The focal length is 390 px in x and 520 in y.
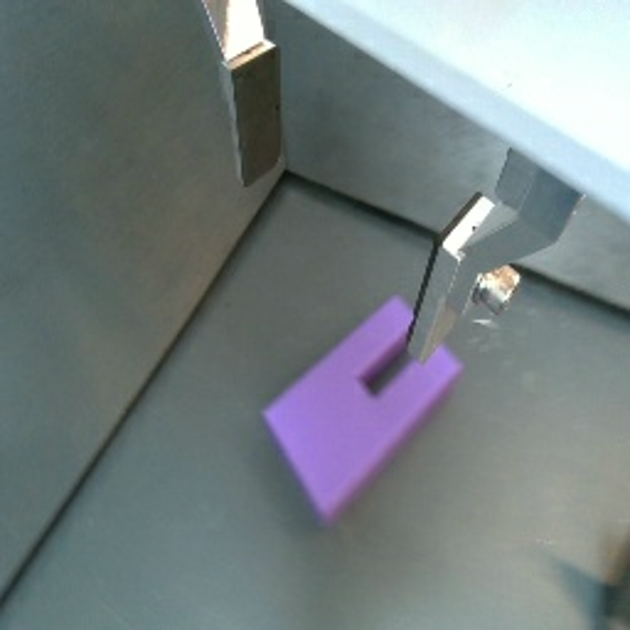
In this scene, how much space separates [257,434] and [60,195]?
144mm

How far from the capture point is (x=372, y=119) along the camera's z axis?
29.4cm

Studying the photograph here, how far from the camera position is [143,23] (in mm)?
244

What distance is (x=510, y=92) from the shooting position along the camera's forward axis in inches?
2.52

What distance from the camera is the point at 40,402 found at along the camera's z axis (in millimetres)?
192

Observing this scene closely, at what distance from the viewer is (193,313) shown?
10.28 inches

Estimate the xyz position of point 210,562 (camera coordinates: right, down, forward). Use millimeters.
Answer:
(-48, 91, 189)

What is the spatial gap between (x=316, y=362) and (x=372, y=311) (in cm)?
4.9

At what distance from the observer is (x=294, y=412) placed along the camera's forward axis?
204 millimetres

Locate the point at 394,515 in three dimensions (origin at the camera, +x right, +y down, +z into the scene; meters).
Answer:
(0.045, 0.077, 0.198)

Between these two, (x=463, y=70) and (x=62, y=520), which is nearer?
(x=463, y=70)

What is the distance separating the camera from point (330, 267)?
28.0 centimetres

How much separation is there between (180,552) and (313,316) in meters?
0.131

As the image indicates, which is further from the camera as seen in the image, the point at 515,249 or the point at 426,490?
the point at 426,490

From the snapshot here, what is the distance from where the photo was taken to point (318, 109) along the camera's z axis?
0.308 metres

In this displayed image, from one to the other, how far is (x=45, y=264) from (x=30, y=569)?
114mm

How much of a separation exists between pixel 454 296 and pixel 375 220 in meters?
0.195

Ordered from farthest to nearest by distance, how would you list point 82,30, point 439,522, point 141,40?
point 141,40 > point 82,30 > point 439,522

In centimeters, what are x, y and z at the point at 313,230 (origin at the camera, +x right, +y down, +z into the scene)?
(0.5, -5.1, 29.8)

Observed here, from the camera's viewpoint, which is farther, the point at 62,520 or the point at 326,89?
the point at 326,89

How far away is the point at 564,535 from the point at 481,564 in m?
0.046

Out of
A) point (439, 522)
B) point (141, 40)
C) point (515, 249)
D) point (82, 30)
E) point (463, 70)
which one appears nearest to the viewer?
point (463, 70)

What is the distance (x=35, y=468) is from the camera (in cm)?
18.9
